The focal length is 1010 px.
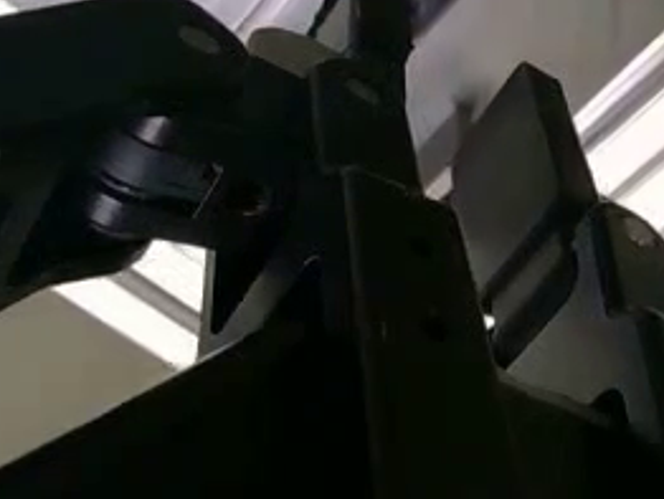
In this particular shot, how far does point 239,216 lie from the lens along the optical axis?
109 millimetres

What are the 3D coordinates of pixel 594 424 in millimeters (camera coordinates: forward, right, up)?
(90, 23, -15)

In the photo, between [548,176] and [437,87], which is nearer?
[548,176]

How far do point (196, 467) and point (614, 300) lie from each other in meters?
0.052

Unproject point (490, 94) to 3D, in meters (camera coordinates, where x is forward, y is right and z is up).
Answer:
(0.235, 0.038, 0.037)

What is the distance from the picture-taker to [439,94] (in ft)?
0.775

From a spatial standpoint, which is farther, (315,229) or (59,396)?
(59,396)

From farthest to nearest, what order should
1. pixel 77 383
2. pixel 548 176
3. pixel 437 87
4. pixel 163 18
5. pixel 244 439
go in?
1. pixel 77 383
2. pixel 437 87
3. pixel 548 176
4. pixel 163 18
5. pixel 244 439

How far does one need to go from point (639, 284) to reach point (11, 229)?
6.4 cm

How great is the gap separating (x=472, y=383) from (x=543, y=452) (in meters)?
0.010

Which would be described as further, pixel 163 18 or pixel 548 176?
pixel 548 176

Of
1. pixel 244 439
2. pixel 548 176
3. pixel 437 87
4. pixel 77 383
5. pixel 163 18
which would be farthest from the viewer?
pixel 77 383

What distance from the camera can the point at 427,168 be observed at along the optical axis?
0.246m

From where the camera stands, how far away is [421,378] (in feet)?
0.253

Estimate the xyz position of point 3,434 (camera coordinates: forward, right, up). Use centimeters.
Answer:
(33.2, -10.3, -5.7)

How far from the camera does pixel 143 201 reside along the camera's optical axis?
0.103 meters

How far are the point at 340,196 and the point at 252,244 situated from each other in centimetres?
1.9

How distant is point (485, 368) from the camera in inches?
3.23

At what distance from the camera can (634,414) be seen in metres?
0.090

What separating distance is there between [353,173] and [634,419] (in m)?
0.034

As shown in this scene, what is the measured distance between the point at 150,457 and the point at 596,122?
0.197 metres

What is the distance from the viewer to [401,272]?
8.6 cm

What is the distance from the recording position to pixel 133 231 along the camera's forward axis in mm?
103
